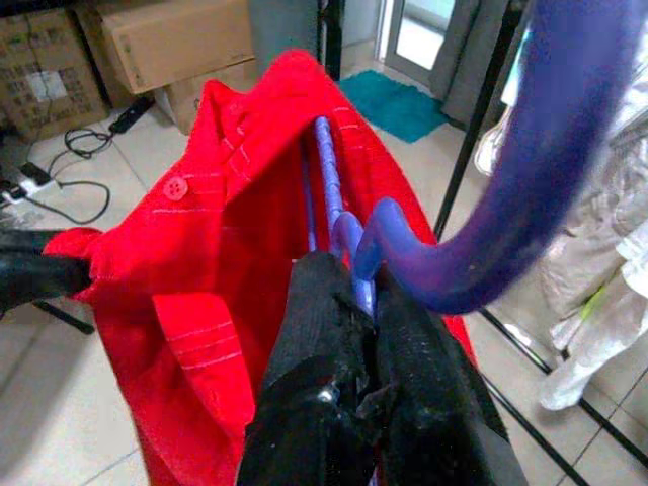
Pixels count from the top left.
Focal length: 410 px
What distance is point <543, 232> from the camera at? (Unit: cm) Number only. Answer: 5.9
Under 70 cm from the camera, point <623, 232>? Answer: Yes
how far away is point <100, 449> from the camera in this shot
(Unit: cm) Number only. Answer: 78.2
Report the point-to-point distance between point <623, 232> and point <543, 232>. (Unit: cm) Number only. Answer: 51.6
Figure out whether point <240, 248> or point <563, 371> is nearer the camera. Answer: point <240, 248>
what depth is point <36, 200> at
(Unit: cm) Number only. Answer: 121.5
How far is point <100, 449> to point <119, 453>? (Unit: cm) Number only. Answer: 4.0
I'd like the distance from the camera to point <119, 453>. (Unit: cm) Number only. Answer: 77.7
